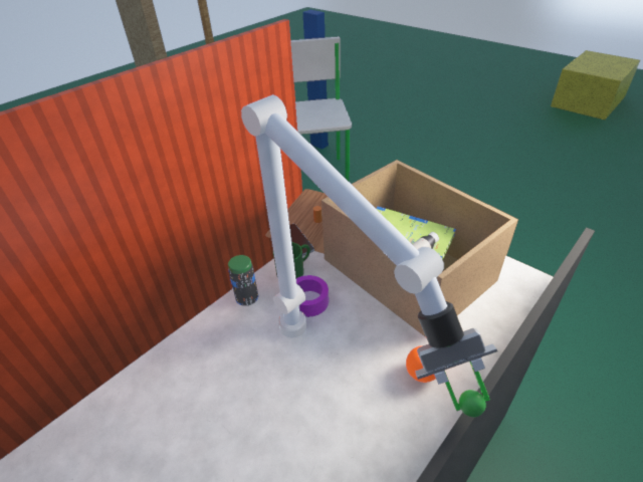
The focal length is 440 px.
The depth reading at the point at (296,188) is 1.82 m.
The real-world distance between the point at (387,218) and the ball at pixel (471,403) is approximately 0.66 m.
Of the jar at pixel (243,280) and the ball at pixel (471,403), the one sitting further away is the jar.
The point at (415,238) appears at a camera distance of 1.21 m.
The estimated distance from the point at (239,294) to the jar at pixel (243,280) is 0.06 m.
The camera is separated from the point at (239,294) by 1.16 m.
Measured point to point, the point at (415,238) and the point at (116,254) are 0.87 m apart.
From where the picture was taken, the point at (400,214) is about 1.29 m away.
